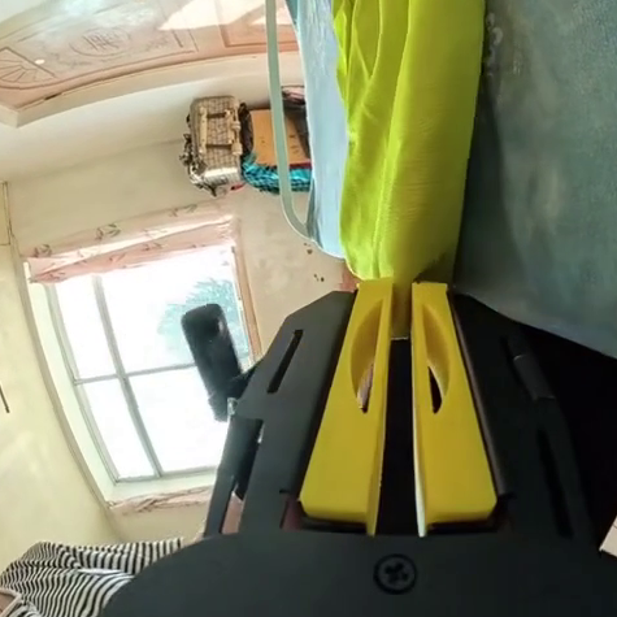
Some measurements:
> is the camera less than 300 cm away from pixel (94, 412)
(yes/no)
No.
> I need the actual distance from pixel (313, 264) to pixel (148, 225), not the on-screen one. In cm, please. Tell me briefly.
Looks like 174 cm.
> What's the distance from my viewpoint to pixel (124, 495) in cm? Tell me briefly.
Depth: 438 cm.
